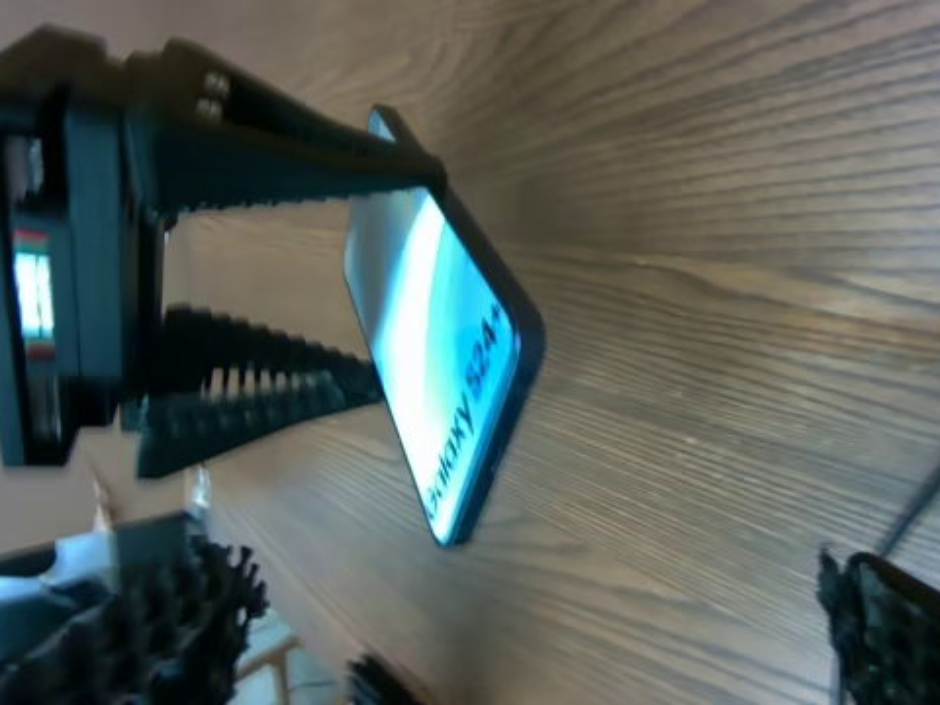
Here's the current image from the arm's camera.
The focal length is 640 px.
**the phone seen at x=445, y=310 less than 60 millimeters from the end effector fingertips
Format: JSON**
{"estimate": false}

